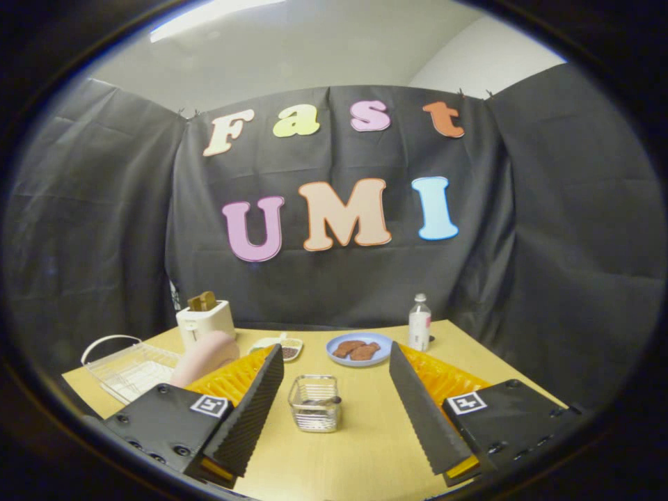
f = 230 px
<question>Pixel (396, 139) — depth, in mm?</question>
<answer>Looks like 882 mm.</answer>
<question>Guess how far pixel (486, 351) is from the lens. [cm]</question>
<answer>The depth is 44.9 cm.</answer>
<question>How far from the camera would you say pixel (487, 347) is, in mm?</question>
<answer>Roughly 760 mm from the viewpoint.</answer>
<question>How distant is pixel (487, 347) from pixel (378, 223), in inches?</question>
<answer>Roughly 31.9 in in a straight line.</answer>
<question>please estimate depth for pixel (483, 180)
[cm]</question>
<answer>It's 78.5 cm away.</answer>
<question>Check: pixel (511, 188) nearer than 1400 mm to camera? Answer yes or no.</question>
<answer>Yes.</answer>
